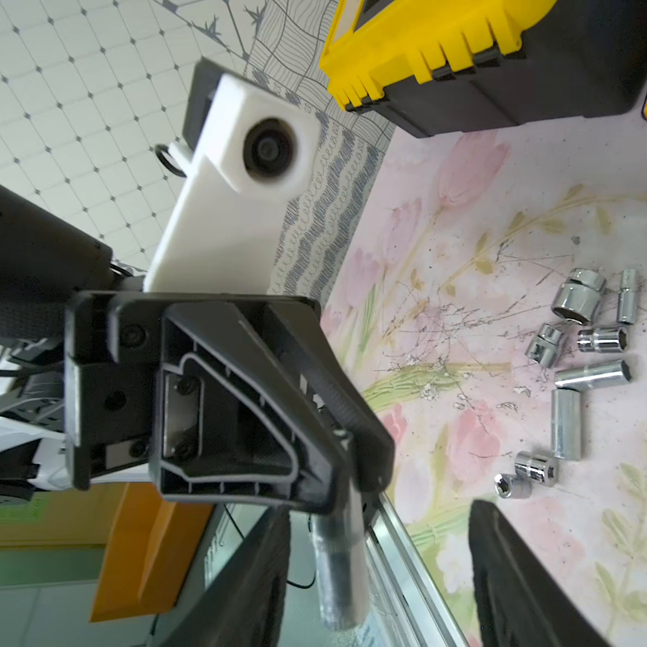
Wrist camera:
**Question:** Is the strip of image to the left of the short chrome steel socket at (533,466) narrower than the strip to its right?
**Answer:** no

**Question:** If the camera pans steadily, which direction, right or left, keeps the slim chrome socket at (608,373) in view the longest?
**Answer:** right

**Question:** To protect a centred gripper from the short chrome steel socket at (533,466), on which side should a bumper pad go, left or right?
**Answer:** right

